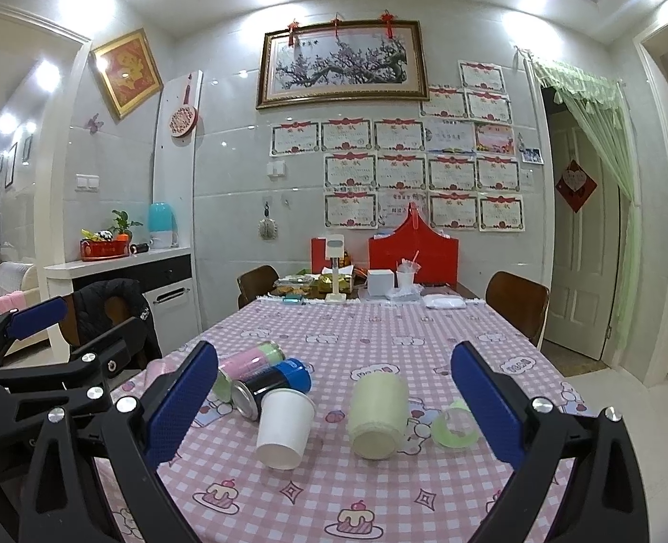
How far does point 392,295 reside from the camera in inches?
41.03

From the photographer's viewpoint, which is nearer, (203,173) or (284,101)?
(284,101)

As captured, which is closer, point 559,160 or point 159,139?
point 159,139

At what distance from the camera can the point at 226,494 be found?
234 millimetres

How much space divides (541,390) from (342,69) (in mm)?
1701

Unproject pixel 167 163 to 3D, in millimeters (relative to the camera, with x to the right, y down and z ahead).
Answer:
(-1103, -704, 1608)

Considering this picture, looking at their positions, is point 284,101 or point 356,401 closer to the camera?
point 356,401

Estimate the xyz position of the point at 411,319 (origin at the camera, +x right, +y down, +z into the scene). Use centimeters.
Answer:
(22.9, 14.1, 83.7)

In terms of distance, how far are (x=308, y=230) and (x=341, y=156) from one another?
0.436 m

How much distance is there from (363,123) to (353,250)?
2.272 feet

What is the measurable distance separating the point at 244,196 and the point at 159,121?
3.026 ft

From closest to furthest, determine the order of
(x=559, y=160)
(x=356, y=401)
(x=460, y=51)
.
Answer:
1. (x=356, y=401)
2. (x=460, y=51)
3. (x=559, y=160)

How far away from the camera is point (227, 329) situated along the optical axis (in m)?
0.749

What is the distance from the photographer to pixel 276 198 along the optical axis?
1562 mm

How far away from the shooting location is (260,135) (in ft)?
4.990

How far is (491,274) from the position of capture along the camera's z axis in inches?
56.57

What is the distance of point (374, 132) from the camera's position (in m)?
1.421

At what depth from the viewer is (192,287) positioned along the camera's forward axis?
5.569ft

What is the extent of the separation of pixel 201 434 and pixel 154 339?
3.110 ft

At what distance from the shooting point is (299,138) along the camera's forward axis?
1.489 meters

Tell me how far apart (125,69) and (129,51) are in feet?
0.480

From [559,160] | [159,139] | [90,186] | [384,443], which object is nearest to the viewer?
[384,443]

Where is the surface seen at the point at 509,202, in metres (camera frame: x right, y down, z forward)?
(0.956, -0.367, 1.360)
